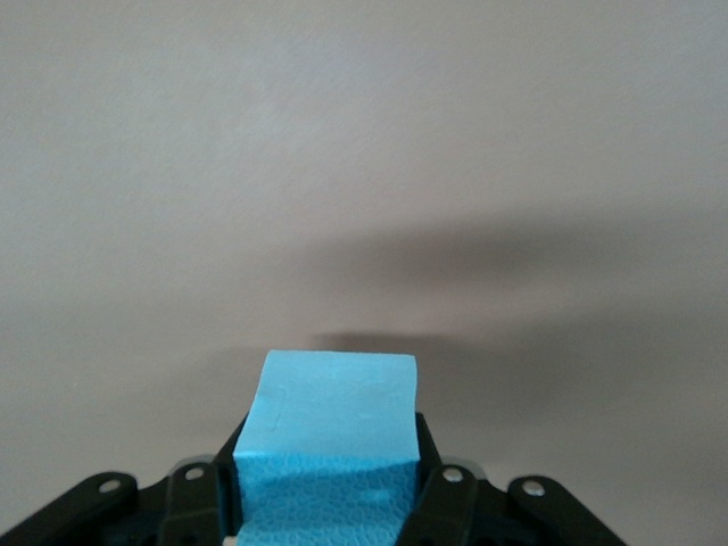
does point 635,185 sit closer to the lens than point 156,452 does
Answer: yes
does point 391,457 sit closer to the lens than point 303,160 does
Answer: yes
does point 246,308 sit closer to the lens than point 493,24 does
Answer: no
From where this photo was taken, how far away is point 628,203? Answer in a sentence.
Answer: It's about 0.209 metres away.
